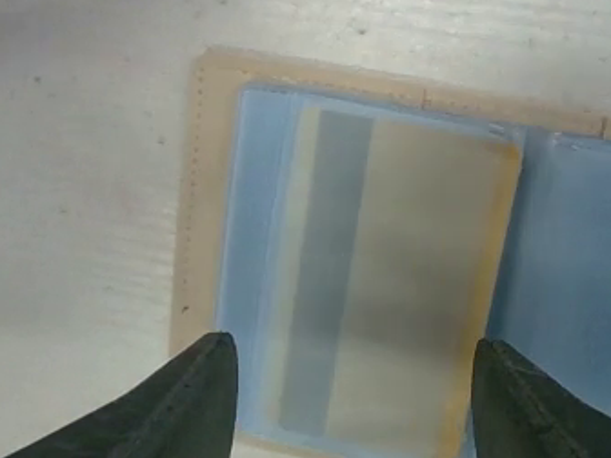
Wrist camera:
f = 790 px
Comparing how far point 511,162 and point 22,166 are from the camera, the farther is point 22,166.
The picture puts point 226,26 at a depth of 7.9 inches.
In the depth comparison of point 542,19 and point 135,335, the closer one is point 542,19.
